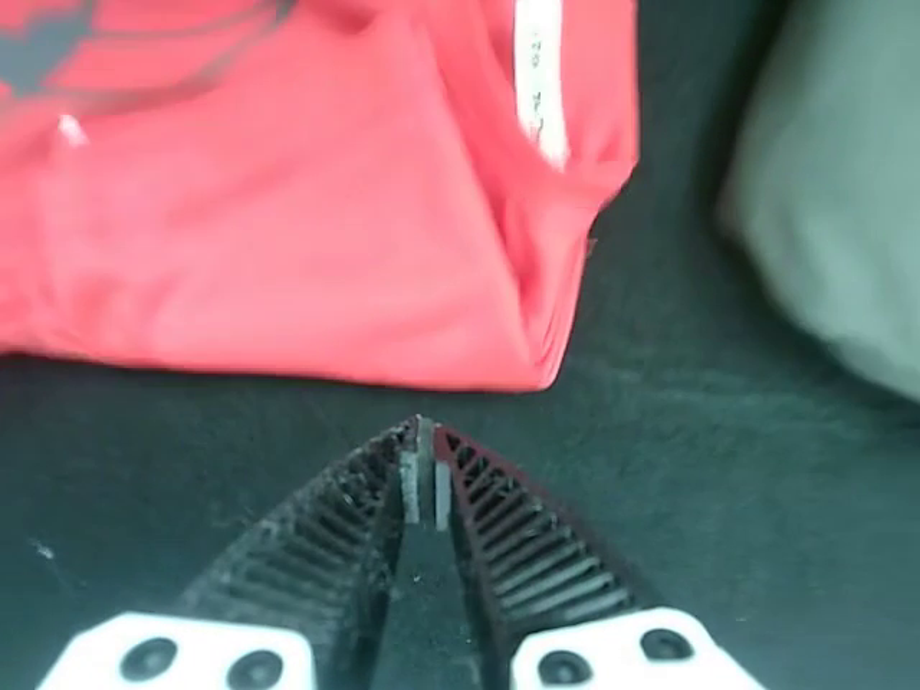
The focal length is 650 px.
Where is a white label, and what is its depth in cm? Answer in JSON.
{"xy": [535, 35], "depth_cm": 16.6}
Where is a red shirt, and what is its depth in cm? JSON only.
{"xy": [321, 190], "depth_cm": 18.3}
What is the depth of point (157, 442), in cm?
21.4
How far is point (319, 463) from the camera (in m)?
0.215
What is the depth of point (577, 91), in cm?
17.3
